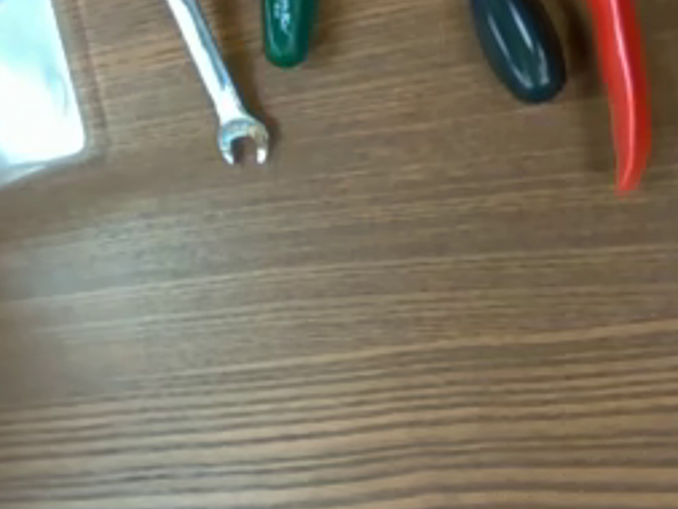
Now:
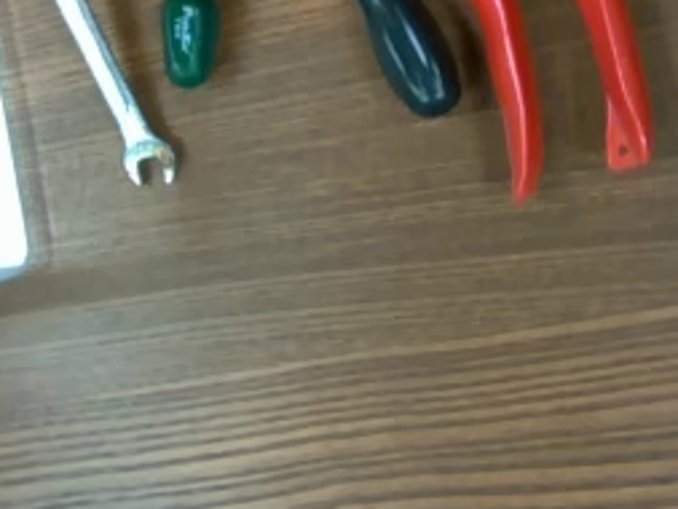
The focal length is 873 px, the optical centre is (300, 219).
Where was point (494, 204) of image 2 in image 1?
[595, 195]
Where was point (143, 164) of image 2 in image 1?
[236, 143]
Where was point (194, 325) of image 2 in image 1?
[281, 305]
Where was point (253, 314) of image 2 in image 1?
[341, 297]
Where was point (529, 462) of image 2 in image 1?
[620, 460]
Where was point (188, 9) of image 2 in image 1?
out of view
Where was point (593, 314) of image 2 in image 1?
out of view
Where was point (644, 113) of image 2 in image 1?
out of view
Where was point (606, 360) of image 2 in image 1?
out of view
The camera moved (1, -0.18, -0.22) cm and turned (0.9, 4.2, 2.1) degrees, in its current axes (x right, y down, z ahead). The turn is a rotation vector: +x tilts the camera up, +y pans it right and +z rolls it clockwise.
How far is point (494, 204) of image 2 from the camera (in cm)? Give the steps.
Match in image 1: (595, 195)
Lens distortion: small
Corrected for the turn = (595, 195) rotated by (-0.9, -4.2, -2.1) degrees = (524, 200)
Disparity in x = 524 − 494 = 30 px
Pixels from centre = 524 − 300 = 224 px
Depth = (focal length × move right − pixels from centre × move ahead) / disparity = (873 × 1 − 224 × (-0.22)) / 30 = (873 − (-49.28)) / 30 = 922.28 / 30 = 30.7 cm
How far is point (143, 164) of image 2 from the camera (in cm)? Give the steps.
Match in image 1: (236, 143)
Lens distortion: small
Corrected for the turn = (236, 143) rotated by (-0.9, -4.2, -2.1) degrees = (169, 160)
Disparity in x = 169 − 143 = 26 px
Pixels from centre = 169 − 300 = -131 px
Depth = (focal length × move right − pixels from centre × move ahead) / disparity = (873 × 1 − (-131) × (-0.22)) / 26 = (873 − 28.82) / 26 = 844.18 / 26 = 32.5 cm
